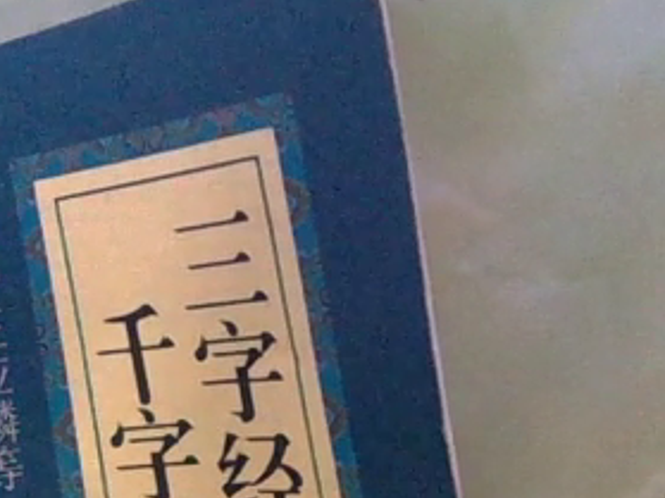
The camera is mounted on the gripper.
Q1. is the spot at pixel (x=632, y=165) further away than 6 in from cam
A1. Nope.

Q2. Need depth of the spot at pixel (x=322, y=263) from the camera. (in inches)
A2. 3.3 in.

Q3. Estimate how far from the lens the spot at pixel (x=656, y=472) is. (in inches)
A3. 3.3 in.

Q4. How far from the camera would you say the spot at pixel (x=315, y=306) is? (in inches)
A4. 3.3 in.

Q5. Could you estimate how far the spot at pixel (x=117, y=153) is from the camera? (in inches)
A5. 3.6 in.

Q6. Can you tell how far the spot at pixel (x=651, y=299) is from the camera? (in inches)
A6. 3.3 in.

